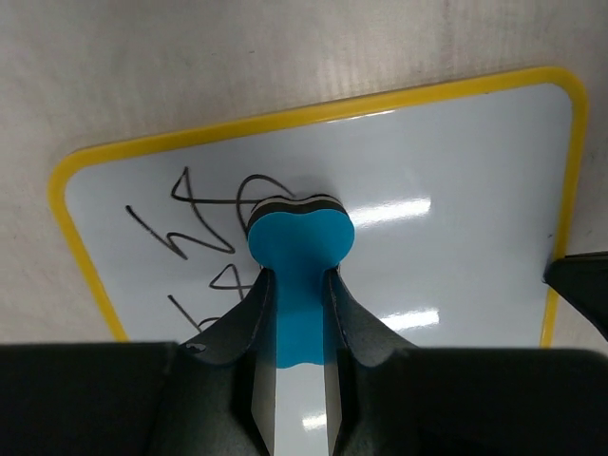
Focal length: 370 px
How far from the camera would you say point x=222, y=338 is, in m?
0.080 m.
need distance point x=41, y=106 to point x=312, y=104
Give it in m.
0.095 m.
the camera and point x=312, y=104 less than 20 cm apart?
Yes.
